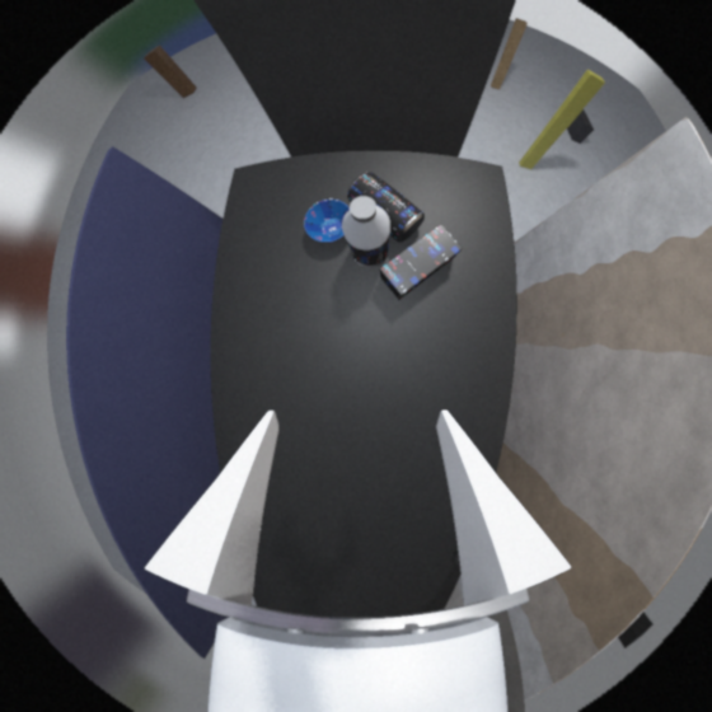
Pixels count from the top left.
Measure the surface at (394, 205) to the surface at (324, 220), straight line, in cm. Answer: 13
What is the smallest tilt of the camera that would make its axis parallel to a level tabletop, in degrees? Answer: 83
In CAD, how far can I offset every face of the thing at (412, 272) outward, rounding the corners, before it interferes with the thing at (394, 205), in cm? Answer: 2
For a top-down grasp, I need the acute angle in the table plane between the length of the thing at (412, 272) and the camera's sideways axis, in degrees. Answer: 38
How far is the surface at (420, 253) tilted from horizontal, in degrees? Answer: 0
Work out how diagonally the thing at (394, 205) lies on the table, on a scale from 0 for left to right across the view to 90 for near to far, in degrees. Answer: 46
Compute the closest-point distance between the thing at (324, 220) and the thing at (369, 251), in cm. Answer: 1
